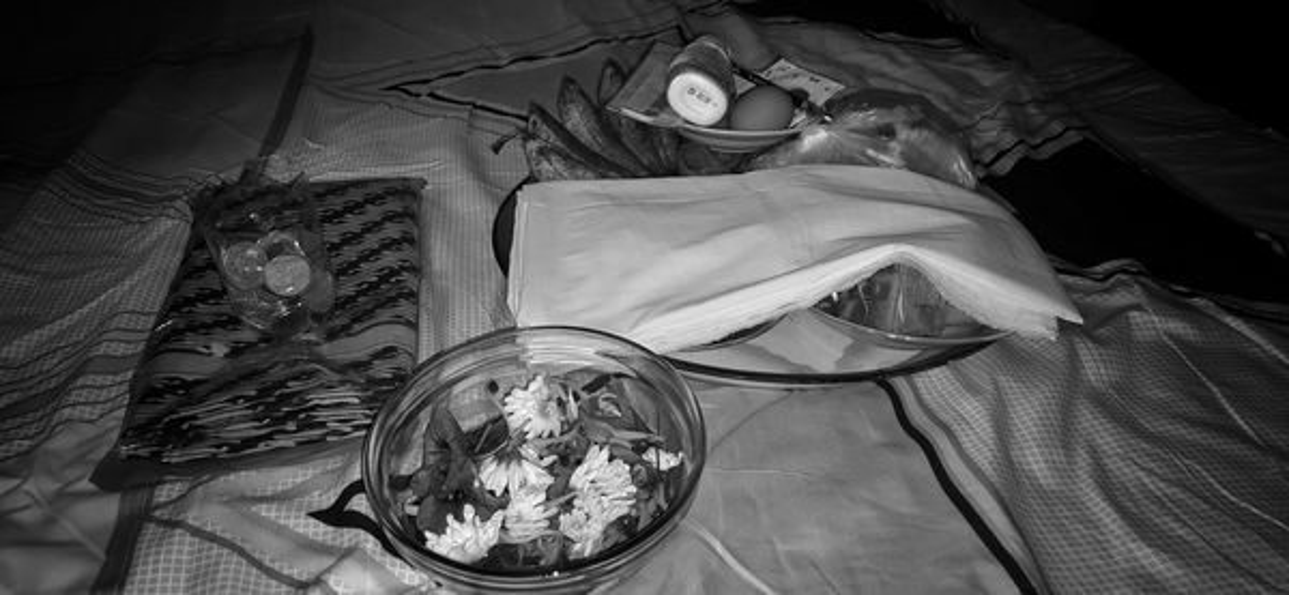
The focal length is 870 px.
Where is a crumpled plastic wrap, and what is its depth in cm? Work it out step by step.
Pixel: (877, 138)
Opposite edges: (744, 162), (963, 140)
Apparent size = √((963 - 744)² + (162 - 140)²) = 220 px
Physical size ≈ 17.2 cm
Distance = focal length × physical size / apparent size = 870 × 17.2 / 220 = 68.0 cm
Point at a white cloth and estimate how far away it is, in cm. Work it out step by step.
Pixel: (765, 252)
Opposite edges: (512, 252), (1040, 252)
Apparent size = 1040 - 512 = 528 px
Physical size ≈ 34.3 cm
Distance = focal length × physical size / apparent size = 870 × 34.3 / 528 = 56.5 cm
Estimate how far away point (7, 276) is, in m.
0.661
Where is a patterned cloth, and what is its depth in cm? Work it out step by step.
Pixel: (258, 372)
Opposite edges: (99, 484), (422, 183)
Apparent size = √((422 - 99)² + (484 - 183)²) = 442 px
Physical size ≈ 28.2 cm
Distance = focal length × physical size / apparent size = 870 × 28.2 / 442 = 55.5 cm
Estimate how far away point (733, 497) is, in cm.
53.1
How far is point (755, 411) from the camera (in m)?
0.578
